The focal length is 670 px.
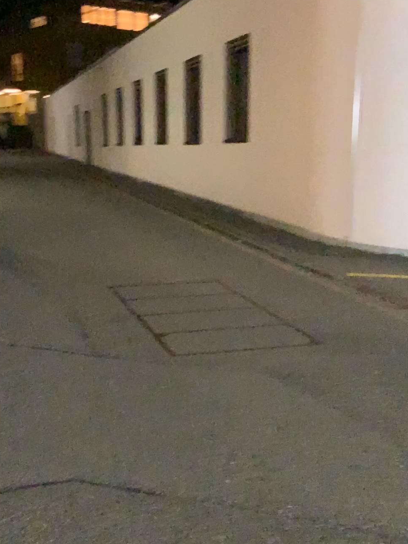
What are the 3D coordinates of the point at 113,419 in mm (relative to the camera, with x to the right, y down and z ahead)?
(-483, 788, 3565)

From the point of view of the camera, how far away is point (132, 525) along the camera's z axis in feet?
8.56

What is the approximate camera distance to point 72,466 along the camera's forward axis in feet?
10.00

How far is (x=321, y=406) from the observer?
386cm

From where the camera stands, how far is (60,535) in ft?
8.28

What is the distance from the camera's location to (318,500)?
285 cm

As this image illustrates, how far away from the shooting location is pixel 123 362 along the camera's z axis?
14.6 feet

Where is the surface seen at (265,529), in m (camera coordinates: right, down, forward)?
(0.24, 1.01, 2.63)

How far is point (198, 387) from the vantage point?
13.3ft

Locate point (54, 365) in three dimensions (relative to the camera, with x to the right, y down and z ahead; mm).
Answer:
(-974, 608, 4318)

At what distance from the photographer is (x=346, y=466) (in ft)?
10.3

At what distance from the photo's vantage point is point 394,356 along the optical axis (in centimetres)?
485
